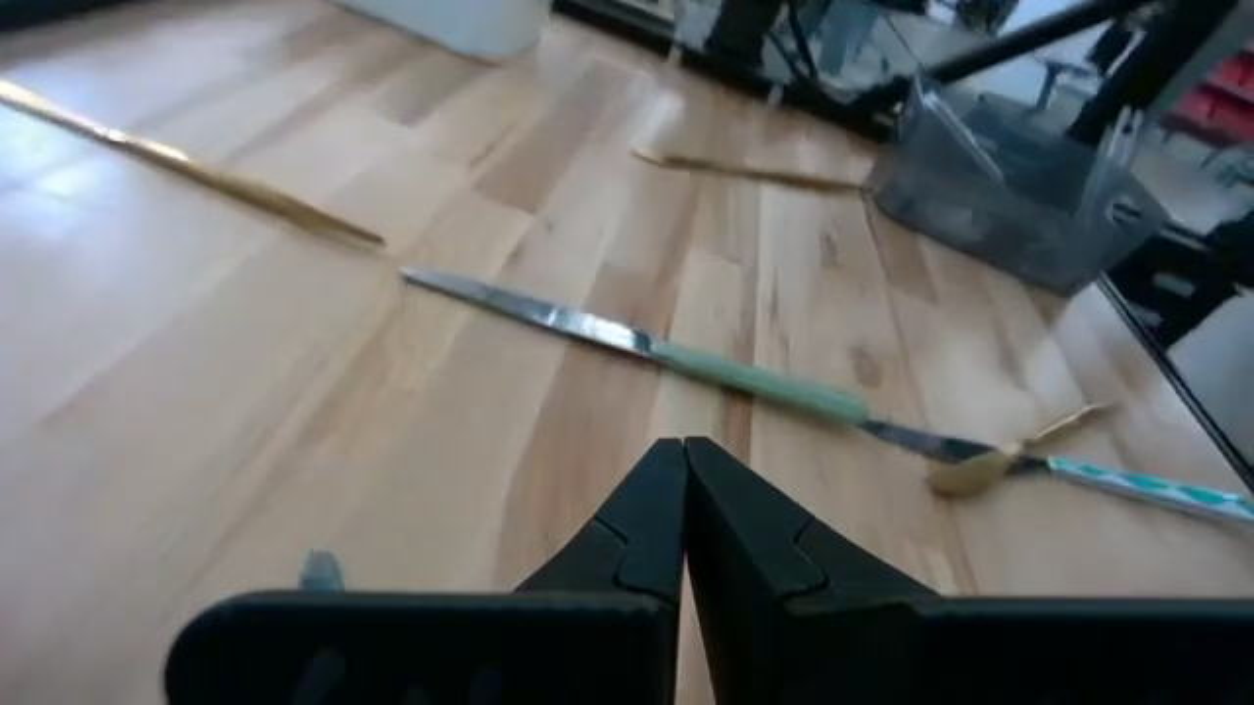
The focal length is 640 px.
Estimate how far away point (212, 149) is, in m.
0.303
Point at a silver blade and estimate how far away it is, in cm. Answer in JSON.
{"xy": [555, 316], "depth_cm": 29.1}
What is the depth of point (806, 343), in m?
0.342
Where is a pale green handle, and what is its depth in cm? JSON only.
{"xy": [794, 392], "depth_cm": 29.2}
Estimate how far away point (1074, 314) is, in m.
0.485
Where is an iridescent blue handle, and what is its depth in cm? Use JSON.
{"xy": [1200, 500], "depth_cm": 33.6}
